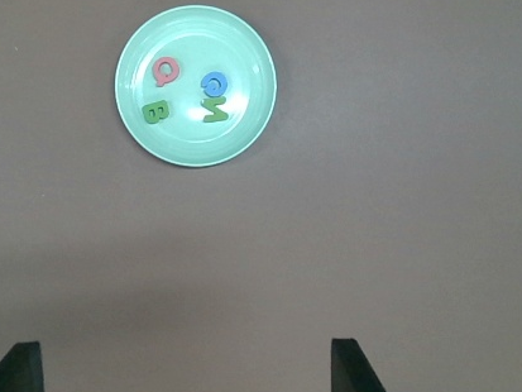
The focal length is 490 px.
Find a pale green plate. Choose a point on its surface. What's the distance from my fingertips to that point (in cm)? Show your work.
Where the fingertips would meet: pixel (186, 348), depth: about 16.4 cm
Pale green plate: pixel (211, 105), depth: about 61.5 cm
Forward = object depth - fingertip depth = 61.5 - 16.4 = 45.1 cm
Right of the fingertips: about 0.1 cm
Down from the fingertips: about -14.1 cm
Straight-line distance = sqrt(forward^2 + right^2 + down^2) = sqrt(45.1^2 + 0.1^2 + (-14.1)^2) = 47.3 cm
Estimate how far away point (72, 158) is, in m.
0.622
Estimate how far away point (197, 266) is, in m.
0.623
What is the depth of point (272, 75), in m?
0.600
